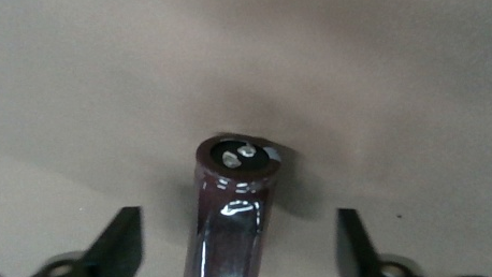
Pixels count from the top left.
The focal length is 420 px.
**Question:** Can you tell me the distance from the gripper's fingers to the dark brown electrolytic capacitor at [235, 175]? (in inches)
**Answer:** around 1.6 inches

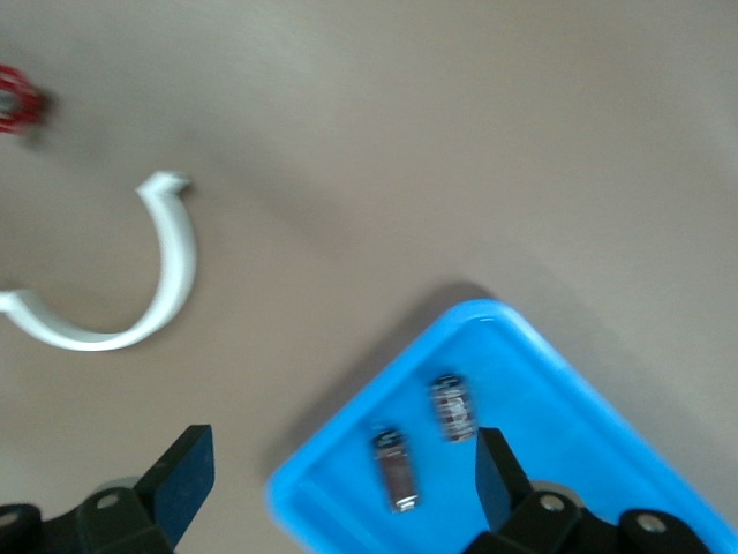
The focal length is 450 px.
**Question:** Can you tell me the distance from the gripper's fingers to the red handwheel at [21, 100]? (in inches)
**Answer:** around 14.3 inches

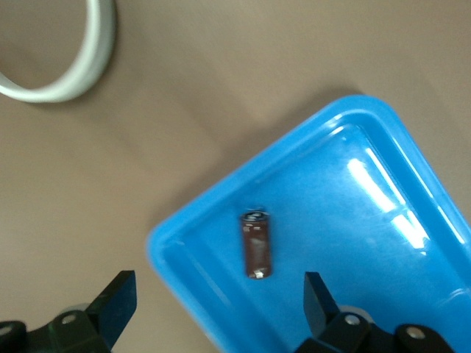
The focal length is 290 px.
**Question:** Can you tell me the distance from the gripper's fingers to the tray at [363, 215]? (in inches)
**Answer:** around 6.7 inches

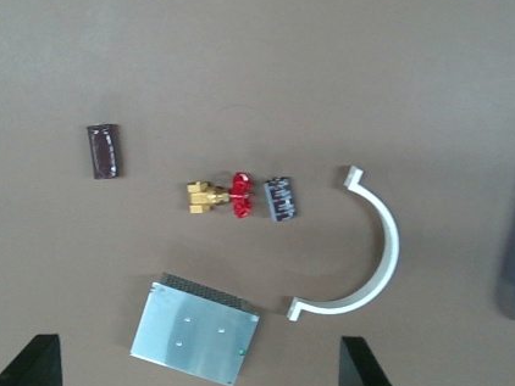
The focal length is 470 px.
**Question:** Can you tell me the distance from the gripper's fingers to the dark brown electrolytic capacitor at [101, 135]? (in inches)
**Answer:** around 16.3 inches

